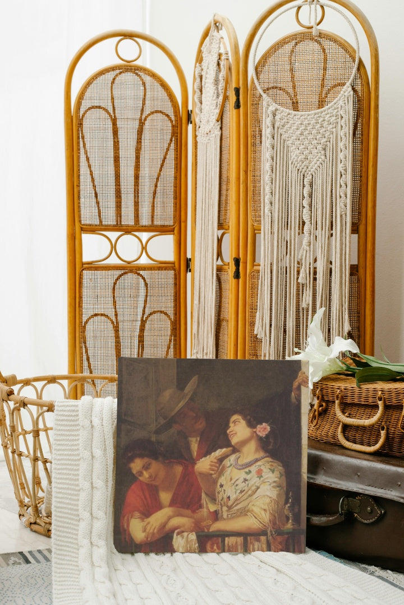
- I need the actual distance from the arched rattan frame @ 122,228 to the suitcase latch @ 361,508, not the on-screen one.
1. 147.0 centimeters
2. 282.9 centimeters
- 1.
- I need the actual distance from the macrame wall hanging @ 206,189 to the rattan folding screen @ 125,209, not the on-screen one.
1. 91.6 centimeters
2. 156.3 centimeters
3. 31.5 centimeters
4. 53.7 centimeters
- 3.
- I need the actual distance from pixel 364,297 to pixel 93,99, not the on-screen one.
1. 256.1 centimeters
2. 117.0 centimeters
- 2.
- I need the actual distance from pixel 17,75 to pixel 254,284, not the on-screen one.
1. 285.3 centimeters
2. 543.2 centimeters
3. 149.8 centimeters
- 3.
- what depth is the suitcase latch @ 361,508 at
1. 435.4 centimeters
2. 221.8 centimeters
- 2.
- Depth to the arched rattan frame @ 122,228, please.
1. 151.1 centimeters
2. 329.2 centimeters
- 2.
